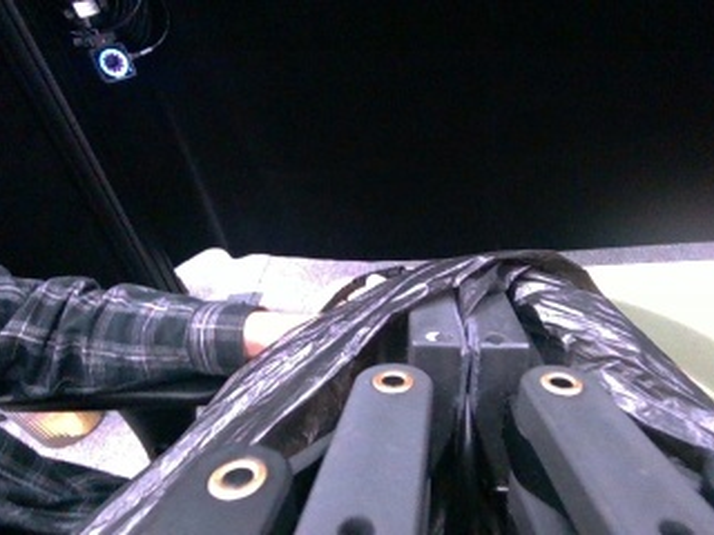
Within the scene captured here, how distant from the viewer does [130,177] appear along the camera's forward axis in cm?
129.5

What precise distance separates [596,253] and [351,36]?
83.7 cm

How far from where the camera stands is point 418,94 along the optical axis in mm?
1110

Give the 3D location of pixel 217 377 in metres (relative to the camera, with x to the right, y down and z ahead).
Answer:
(-0.140, 0.112, 0.507)

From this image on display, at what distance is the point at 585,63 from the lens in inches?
38.78

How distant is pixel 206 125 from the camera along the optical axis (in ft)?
4.216

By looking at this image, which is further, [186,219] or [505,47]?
[186,219]

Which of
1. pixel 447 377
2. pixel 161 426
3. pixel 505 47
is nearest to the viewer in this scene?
pixel 447 377

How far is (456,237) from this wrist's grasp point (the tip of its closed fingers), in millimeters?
1257

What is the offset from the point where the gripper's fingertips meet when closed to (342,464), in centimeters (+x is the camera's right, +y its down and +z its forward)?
(-2.0, 1.7, -5.2)

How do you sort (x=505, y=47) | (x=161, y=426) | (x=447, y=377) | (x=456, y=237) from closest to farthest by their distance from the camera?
(x=447, y=377) → (x=161, y=426) → (x=505, y=47) → (x=456, y=237)

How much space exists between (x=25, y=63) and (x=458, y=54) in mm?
886

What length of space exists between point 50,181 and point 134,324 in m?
0.878

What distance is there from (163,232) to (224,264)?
204mm

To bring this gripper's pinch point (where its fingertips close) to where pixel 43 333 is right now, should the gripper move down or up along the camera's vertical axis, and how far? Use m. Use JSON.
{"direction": "down", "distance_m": 0.055}

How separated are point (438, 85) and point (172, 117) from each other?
2.249 feet

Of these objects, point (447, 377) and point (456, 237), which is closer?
point (447, 377)

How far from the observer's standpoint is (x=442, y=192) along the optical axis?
49.55 inches

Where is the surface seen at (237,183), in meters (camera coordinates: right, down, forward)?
(-0.327, -0.233, 1.382)

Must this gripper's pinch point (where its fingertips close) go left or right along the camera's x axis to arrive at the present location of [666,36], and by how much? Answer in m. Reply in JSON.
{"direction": "right", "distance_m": 0.603}

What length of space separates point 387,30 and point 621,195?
68.9cm

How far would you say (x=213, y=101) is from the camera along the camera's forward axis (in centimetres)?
123.5

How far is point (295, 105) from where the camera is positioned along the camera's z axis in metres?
1.195

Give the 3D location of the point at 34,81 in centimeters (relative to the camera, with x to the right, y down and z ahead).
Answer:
(-66.3, -38.6, 105.8)

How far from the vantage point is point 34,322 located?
1.577 feet

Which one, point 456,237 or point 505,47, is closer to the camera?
point 505,47

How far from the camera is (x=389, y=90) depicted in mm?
1119
